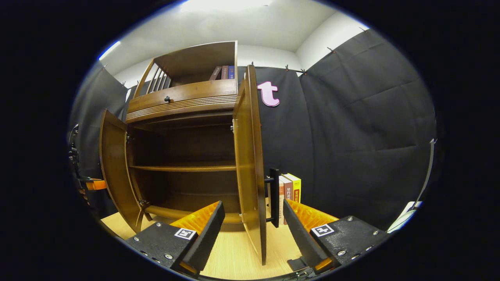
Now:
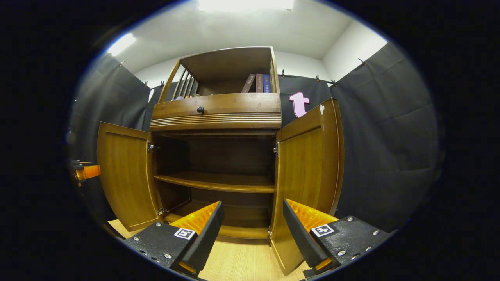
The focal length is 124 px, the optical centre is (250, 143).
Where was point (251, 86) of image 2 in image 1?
[217, 76]
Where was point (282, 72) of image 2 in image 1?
[251, 64]
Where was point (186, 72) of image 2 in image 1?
[160, 69]
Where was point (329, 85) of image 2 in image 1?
[298, 74]
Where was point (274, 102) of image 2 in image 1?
[232, 86]
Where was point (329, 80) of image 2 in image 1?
[298, 69]
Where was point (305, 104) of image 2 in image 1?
[273, 91]
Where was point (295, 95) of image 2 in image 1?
[264, 84]
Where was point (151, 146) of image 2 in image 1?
[127, 137]
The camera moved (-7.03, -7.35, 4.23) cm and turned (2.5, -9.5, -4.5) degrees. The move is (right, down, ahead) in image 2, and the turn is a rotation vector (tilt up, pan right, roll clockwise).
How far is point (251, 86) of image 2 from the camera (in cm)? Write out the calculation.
In image 1: (217, 76)
Lens distortion: too large to triangulate
Depth ≈ 69.3 cm
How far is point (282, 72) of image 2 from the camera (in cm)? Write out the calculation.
In image 1: (251, 64)
Lens distortion: too large to triangulate
Depth ≈ 119.0 cm
